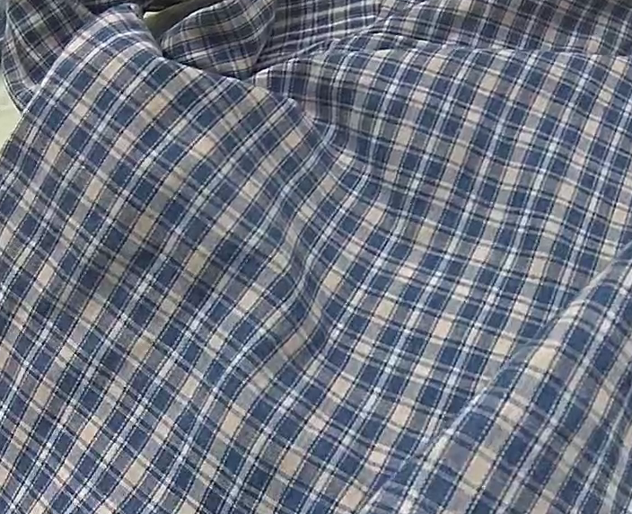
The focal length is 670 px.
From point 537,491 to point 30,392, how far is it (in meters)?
0.129

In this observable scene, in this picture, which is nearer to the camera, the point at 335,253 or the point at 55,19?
the point at 335,253

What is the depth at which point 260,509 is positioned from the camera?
5.86 inches

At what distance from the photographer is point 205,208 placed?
168mm

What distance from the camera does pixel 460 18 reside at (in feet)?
0.762

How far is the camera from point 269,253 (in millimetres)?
169

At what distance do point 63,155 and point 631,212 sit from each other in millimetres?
156

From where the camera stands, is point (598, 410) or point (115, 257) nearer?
point (598, 410)

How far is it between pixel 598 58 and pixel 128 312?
0.157 metres

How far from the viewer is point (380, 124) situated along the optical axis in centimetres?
20.1

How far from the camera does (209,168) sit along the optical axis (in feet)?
0.556

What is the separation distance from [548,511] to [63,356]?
0.410 feet

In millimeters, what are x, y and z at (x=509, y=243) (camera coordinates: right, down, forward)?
(53, -5, 183)

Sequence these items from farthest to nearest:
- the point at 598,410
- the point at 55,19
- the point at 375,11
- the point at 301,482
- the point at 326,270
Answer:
the point at 375,11 > the point at 55,19 > the point at 326,270 > the point at 301,482 > the point at 598,410

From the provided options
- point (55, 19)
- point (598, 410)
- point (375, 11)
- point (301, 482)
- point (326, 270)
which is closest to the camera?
point (598, 410)

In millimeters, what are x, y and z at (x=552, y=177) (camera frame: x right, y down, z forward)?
(67, -24, 185)

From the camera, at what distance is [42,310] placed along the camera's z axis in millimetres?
169

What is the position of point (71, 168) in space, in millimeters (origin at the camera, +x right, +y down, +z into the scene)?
(-64, -25, 167)

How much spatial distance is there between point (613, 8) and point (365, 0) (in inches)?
3.95

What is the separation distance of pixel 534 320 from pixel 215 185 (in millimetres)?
89

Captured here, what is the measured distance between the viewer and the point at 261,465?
0.152m

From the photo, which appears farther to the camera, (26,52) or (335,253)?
(26,52)

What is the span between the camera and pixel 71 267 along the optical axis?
168 mm
